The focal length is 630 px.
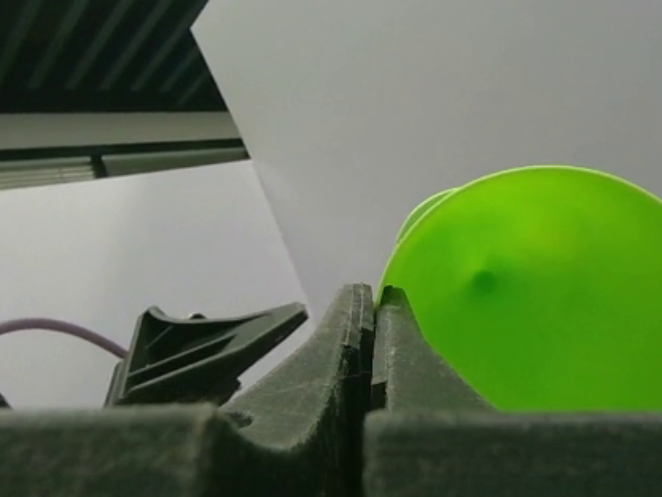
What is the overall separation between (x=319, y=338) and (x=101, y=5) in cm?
246.4

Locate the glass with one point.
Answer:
[572, 289]

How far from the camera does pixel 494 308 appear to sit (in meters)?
0.189

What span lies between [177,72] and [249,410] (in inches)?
112.71

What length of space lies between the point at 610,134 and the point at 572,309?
51.5 centimetres

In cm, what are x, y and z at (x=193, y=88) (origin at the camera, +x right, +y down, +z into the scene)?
(-62.3, -73.3, 290.4)

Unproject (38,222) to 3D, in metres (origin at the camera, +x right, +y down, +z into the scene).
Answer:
(-0.379, -0.035, 0.858)

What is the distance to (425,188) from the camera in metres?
0.821

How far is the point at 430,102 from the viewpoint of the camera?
30.86 inches

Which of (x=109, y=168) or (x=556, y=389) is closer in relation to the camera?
(x=556, y=389)

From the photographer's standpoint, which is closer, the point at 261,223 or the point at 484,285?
the point at 484,285

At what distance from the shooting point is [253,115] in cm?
106.1

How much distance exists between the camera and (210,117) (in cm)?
312.8

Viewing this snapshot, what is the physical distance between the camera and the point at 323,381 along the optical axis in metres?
0.089

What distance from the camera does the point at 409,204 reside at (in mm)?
850

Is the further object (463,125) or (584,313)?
(463,125)

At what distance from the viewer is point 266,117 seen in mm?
1036

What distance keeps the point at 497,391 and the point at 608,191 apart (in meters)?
0.066
